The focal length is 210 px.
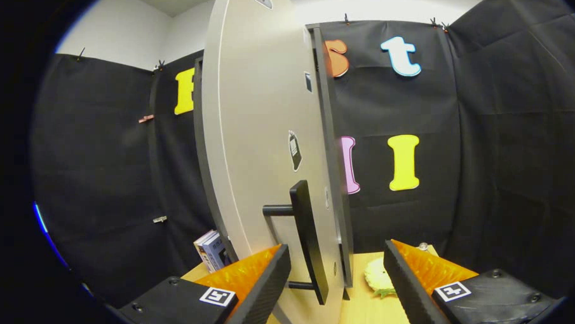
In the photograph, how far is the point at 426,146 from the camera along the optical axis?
90.5 centimetres

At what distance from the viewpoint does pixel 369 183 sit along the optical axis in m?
1.01

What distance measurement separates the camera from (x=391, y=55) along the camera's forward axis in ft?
2.88

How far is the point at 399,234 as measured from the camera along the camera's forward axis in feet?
3.29

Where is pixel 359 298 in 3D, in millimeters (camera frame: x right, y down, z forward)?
(212, 543, 538)

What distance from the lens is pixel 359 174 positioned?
1015mm

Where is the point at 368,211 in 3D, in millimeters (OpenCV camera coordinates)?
(425, 311, 1026)

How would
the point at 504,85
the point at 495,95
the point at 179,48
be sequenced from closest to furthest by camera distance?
the point at 504,85, the point at 495,95, the point at 179,48

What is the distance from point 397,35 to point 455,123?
0.66 metres

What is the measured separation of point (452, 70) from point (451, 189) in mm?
790

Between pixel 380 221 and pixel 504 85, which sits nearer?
pixel 504 85

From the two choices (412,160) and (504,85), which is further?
(412,160)

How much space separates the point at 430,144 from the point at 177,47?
70.85 inches

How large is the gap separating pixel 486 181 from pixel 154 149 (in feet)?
6.28

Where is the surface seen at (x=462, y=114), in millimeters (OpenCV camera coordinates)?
(927, -302, 801)

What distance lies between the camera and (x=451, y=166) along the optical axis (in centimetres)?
86.8

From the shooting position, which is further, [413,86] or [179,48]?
[179,48]

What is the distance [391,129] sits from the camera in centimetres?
94.8

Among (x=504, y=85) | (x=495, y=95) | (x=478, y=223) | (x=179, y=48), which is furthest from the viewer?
(x=179, y=48)

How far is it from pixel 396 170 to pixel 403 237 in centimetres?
46.8

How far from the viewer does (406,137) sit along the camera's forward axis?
92.5 centimetres

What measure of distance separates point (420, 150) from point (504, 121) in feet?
1.61

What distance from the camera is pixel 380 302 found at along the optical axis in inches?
19.20
